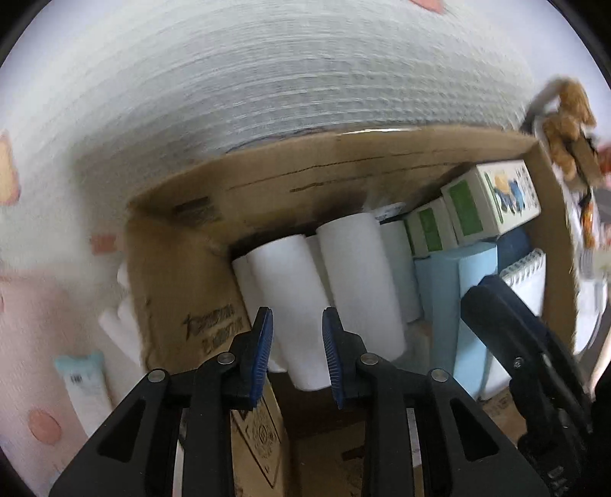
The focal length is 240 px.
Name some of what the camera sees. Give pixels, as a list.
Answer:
- cardboard box [344, 168]

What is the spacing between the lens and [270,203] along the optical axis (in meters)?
0.132

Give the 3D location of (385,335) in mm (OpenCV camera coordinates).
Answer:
(65, 60, 164)

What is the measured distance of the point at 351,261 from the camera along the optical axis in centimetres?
16.5

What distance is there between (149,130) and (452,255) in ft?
0.620

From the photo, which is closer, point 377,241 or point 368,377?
point 368,377

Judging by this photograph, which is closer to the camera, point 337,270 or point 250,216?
point 250,216

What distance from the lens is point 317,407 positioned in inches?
9.29

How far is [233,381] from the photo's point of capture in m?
0.069

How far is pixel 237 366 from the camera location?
7.6 centimetres

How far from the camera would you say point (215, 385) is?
0.064 metres

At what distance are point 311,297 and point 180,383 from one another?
0.118 metres

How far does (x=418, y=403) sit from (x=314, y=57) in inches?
5.63

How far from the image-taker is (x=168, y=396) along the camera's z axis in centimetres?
5.9

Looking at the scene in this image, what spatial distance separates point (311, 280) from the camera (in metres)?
0.173

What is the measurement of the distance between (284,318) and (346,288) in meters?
0.051

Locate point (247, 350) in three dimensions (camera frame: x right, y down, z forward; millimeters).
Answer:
(-21, 37, 86)

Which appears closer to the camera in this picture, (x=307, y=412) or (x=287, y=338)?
(x=287, y=338)
